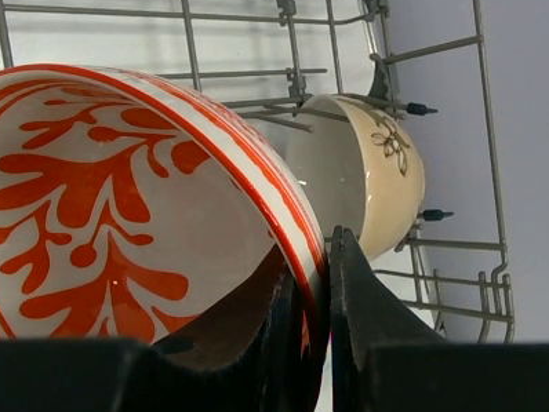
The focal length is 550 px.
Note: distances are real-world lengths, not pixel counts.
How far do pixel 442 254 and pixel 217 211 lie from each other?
18.32 inches

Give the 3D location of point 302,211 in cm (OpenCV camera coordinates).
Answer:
(0.6, 0.1, 11.9)

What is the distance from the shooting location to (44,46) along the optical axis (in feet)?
1.062

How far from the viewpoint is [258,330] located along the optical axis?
8.4 centimetres

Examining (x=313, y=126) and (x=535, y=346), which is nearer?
(x=535, y=346)

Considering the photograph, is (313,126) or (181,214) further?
(313,126)

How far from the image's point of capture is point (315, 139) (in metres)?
0.377

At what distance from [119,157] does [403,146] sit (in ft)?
0.654

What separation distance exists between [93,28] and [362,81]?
0.247m

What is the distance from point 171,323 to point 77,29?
0.224 m

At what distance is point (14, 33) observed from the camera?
31.4 centimetres

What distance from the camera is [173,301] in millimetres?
186

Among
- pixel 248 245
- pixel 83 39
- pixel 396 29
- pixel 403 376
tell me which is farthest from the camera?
pixel 396 29

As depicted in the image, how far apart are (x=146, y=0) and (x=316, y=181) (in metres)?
0.164

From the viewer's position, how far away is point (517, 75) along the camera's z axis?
465mm

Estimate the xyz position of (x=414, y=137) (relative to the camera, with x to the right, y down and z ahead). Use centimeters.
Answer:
(15.0, -7.4, 56.9)

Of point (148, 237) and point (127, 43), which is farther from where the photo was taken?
point (127, 43)

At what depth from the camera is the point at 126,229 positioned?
0.183 m

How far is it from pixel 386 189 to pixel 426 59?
27.3cm

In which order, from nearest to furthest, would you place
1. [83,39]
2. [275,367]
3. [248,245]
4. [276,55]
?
[275,367] < [248,245] < [83,39] < [276,55]

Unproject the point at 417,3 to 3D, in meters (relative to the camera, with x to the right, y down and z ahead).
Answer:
(0.142, -0.202, 0.518)

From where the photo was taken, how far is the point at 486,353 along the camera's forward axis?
1.29 inches

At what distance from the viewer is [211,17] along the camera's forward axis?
15.22 inches
